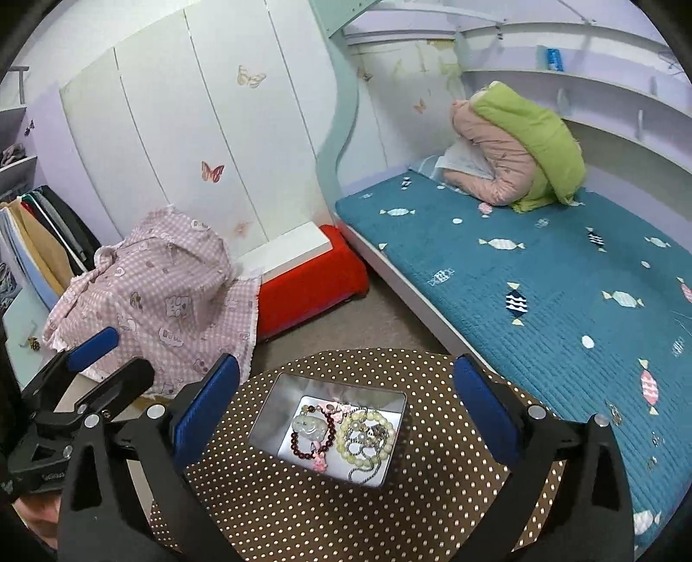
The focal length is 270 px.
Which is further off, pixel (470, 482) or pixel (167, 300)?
pixel (167, 300)
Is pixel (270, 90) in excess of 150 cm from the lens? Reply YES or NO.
NO
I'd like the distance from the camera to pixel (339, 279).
around 130.7 cm
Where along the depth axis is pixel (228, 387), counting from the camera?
around 10.1 cm
